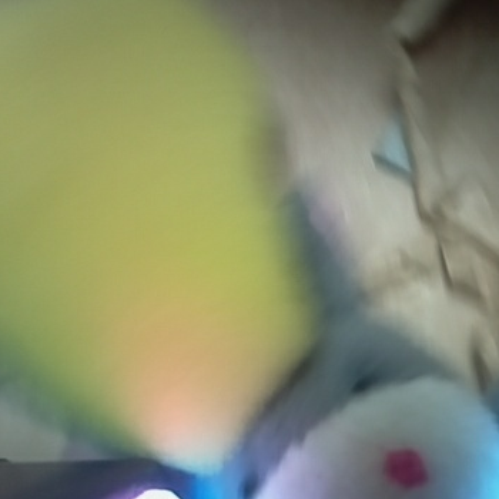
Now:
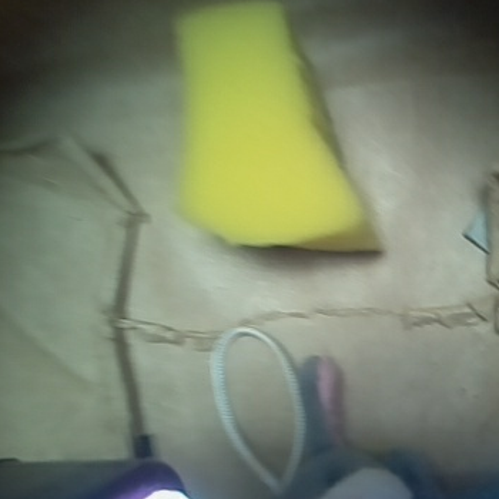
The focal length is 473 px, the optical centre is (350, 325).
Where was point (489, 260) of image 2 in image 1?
[416, 183]
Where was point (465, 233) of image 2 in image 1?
[375, 152]
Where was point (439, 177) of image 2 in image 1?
[326, 84]
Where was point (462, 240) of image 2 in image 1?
[373, 163]
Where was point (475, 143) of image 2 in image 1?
[367, 35]
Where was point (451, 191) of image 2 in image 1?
[345, 101]
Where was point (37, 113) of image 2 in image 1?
out of view
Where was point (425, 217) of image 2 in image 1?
[314, 140]
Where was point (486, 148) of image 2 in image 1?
[384, 40]
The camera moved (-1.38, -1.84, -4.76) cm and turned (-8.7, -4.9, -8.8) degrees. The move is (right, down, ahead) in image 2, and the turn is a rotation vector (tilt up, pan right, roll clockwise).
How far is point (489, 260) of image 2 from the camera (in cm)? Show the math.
Same point in image 1: (416, 183)
Lens distortion: small
With the camera's turn undone = (416, 183) rotated by (8.7, 4.9, 8.8) degrees = (492, 113)
Parallax in y = 113 - 260 = -147 px
Pixels from centre = 113 - 325 = -212 px
Depth = (focal length * move down - pixels from centre * move ahead) / parallax = (473 * (-1.84) - (-212) * (-4.76)) / (-147) = (-870.32 - 1009.12) / (-147) = -1879.44 / (-147) = 12.8 cm
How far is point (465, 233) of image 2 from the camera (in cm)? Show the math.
Same point in image 1: (375, 152)
Lens distortion: small
With the camera's turn undone = (375, 152) rotated by (8.7, 4.9, 8.8) degrees = (453, 73)
Parallax in y = 73 - 233 = -160 px
Pixels from centre = 73 - 325 = -252 px
Depth = (focal length * move down - pixels from centre * move ahead) / parallax = (473 * (-1.84) - (-252) * (-4.76)) / (-160) = (-870.32 - 1199.52) / (-160) = -2069.84 / (-160) = 12.9 cm
